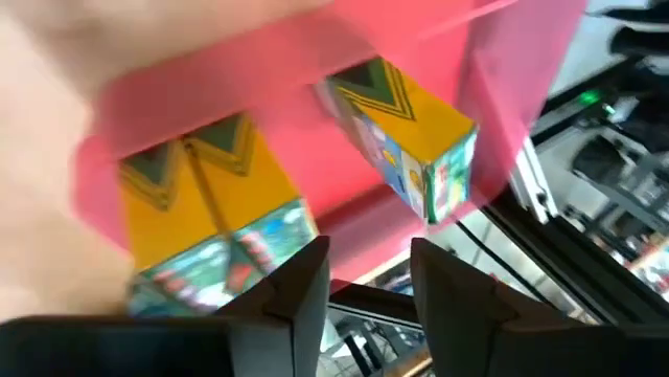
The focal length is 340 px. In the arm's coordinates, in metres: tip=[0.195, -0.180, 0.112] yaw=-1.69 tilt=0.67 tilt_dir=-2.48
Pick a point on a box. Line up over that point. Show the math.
Box: at (412, 135)
Where the gripper would land: (247, 84)
Gap right in the image ≈ 0.035 m
Gap up in the image ≈ 0.015 m (as if seen from straight overhead; perspective puts the point's pixel below the landing spot)
Image right, in the arm's axes = (cos(yaw), sin(yaw)) = (cos(-1.69), sin(-1.69)) = (-0.119, -0.993)
Image up, in the arm's axes = (-sin(yaw), cos(yaw)) = (0.993, -0.119)
Move = gap right * image right + gap up * image up = 0.035 * (-0.119, -0.993) + 0.015 * (0.993, -0.119) = (0.011, -0.037) m
Target = tip + move = (0.195, -0.180) + (0.011, -0.037) = (0.206, -0.217) m
Length of the move = sqrt(0.011^2 + (-0.037)^2) = 0.039 m
Already lined up (within 0.02 m)? 0.039 >= 0.02, so no
